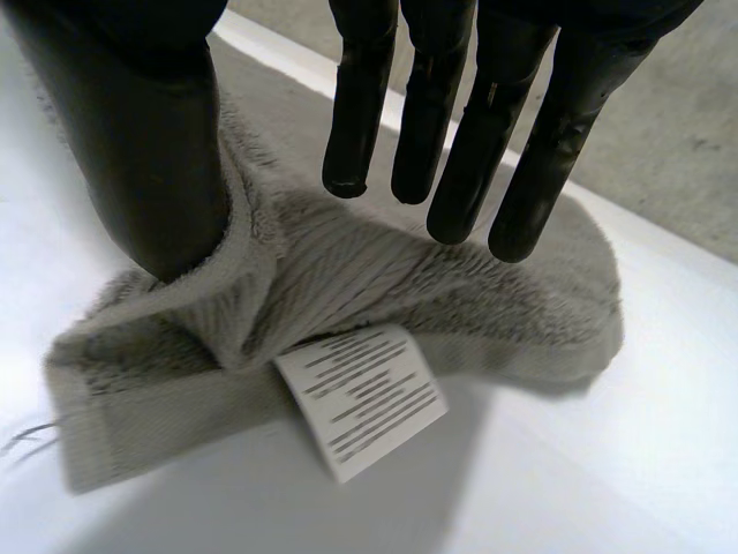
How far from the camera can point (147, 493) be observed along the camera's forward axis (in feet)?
0.357

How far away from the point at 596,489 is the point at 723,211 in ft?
1.842

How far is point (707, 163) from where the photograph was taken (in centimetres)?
55.1

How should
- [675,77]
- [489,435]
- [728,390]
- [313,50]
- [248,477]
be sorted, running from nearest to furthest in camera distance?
[248,477] < [489,435] < [728,390] < [675,77] < [313,50]

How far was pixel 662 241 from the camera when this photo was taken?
0.535 metres

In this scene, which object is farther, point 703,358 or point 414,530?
point 703,358

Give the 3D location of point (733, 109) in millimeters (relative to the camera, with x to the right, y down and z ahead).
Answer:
(429, -191, 523)

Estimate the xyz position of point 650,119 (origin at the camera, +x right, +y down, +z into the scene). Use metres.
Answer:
(0.358, -0.193, 0.564)

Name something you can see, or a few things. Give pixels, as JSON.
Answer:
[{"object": "towel", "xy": [381, 277]}, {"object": "white label", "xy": [361, 398]}]

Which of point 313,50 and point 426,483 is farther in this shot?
point 313,50

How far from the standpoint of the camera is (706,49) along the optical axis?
0.518 m

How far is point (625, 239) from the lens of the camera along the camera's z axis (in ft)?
1.579

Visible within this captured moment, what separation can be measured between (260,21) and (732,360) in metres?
0.807

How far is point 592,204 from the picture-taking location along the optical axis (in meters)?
0.568

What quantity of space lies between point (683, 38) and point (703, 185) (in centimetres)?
17.5

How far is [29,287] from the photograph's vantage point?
0.144m

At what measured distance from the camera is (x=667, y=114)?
0.555m

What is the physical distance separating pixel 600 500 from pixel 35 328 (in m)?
0.192
